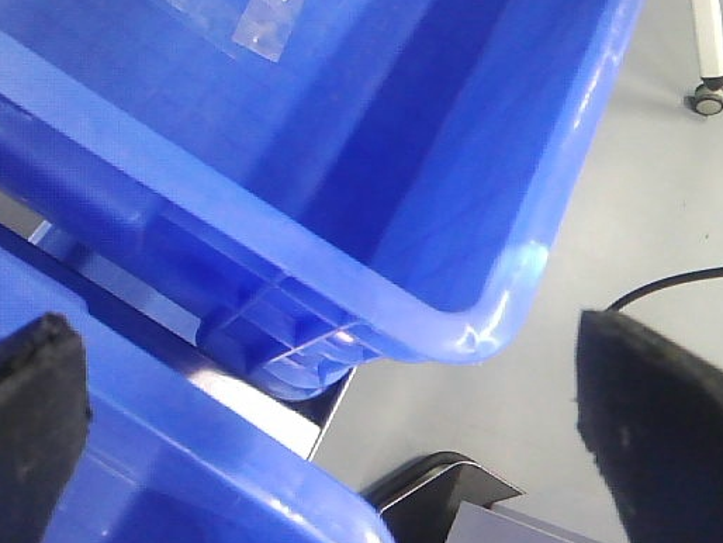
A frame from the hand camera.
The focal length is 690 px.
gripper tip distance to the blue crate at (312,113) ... 0.300 metres.
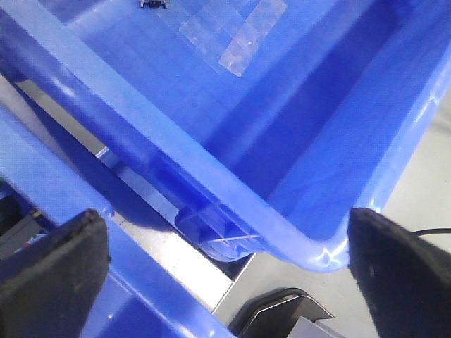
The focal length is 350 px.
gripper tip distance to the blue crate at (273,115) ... 0.277 metres.
